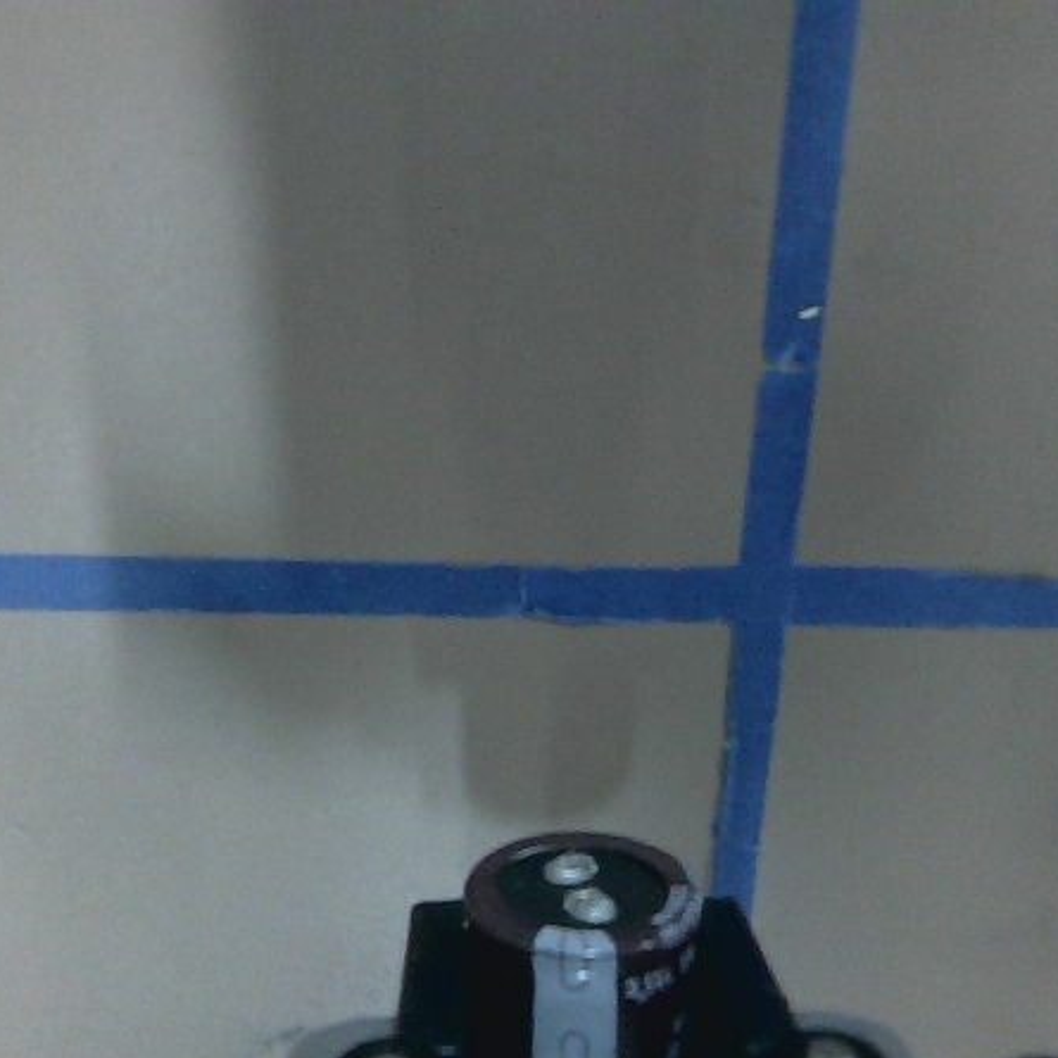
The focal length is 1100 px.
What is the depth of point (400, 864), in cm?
20.2
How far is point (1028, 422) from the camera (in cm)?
18.7
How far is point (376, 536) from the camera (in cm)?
18.5
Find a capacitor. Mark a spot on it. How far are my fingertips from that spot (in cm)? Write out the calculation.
Where the fingertips would meet: at (571, 969), depth ≈ 16.0 cm
Capacitor: at (578, 916), depth ≈ 13.5 cm
Ahead = object depth - fingertip depth = 13.5 - 16.0 = -2.5 cm
Right of the fingertips ≈ -0.1 cm
Down from the fingertips ≈ -1.6 cm
Total distance = sqrt(ahead^2 + right^2 + down^2) = sqrt((-2.5)^2 + (-0.1)^2 + (-1.6)^2) = 3.0 cm
